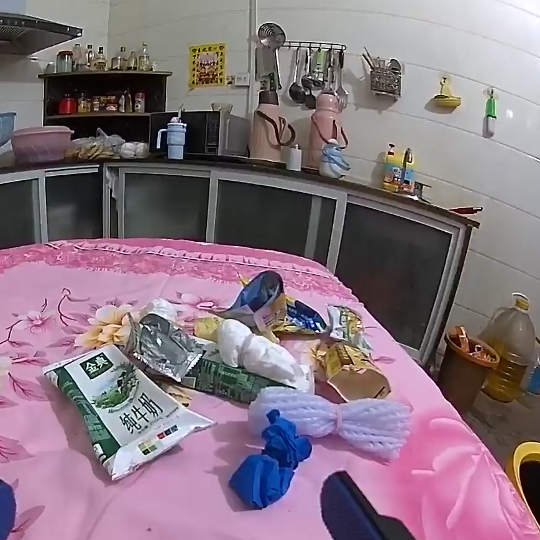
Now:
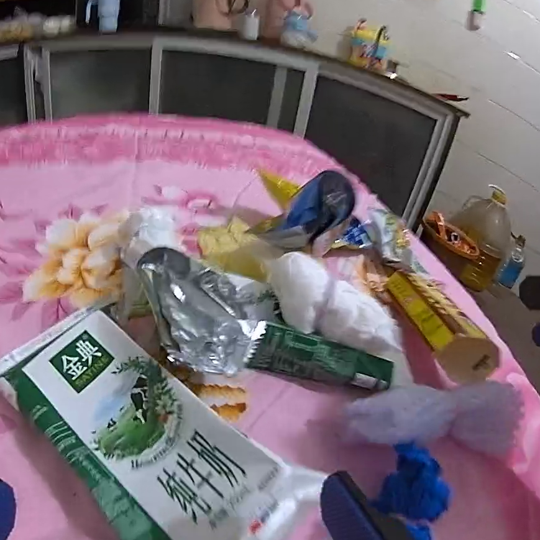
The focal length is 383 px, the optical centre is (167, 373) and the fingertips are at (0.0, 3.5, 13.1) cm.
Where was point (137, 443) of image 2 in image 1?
[114, 402]
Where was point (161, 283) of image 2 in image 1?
[147, 332]
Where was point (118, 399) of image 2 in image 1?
[110, 383]
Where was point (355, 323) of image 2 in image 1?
[262, 358]
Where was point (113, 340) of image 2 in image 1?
[115, 356]
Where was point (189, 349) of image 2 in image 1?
[150, 358]
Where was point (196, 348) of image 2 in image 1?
[155, 359]
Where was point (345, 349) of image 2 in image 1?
[258, 377]
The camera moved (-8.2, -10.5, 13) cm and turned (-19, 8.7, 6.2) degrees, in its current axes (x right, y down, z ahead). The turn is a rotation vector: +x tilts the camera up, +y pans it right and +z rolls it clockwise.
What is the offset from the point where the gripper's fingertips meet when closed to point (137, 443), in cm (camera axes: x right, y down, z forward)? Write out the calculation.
Match in image 1: (114, 402)
Lens distortion: small
Without the rotation = (114, 402) rotated by (19, -8.7, -6.2) degrees = (47, 281)
Shift in y = 281 - 443 = -162 px
Pixels from centre = 281 - 373 = -92 px
Depth = (focal length * move down - pixels from centre * move ahead) / shift = (383 * (-10.5) - (-92) * 13) / (-162) = (-4021.5 - (-1196)) / (-162) = -2825.5 / (-162) = 17.4 cm
Right of the camera = (x - centre x) * depth / focal length = (137 - 167) * 17.4 / 383 = -1.4 cm
Down from the camera = (y - centre y) * depth / focal length = (443 - 373) * 17.4 / 383 = 3.2 cm
Offset = (right, down, depth) - fingertips = (-1.4, 3.2, 17.4) - (0.0, 3.5, 13.1) = (-1.4, -0.3, 4.3) cm
Would the fingertips close on that exact spot? no
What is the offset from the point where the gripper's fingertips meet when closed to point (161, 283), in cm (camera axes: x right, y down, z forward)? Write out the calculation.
Match in image 1: (147, 332)
Lens distortion: small
Without the rotation = (147, 332) rotated by (19, -8.7, -6.2) degrees = (70, 197)
Shift in x = 70 - 161 = -91 px
Pixels from centre = 70 - 167 = -97 px
Depth = (focal length * move right - pixels from centre * move ahead) / shift = (383 * (-8.2) - (-97) * 13) / (-91) = (-3140.6 - (-1261)) / (-91) = -1879.6 / (-91) = 20.7 cm
Right of the camera = (x - centre x) * depth / focal length = (161 - 167) * 20.7 / 383 = -0.3 cm
Down from the camera = (y - centre y) * depth / focal length = (283 - 373) * 20.7 / 383 = -4.9 cm
Offset = (right, down, depth) - fingertips = (-0.3, -4.9, 20.7) - (0.0, 3.5, 13.1) = (-0.3, -8.4, 7.6) cm
Would the fingertips close on that exact spot? no
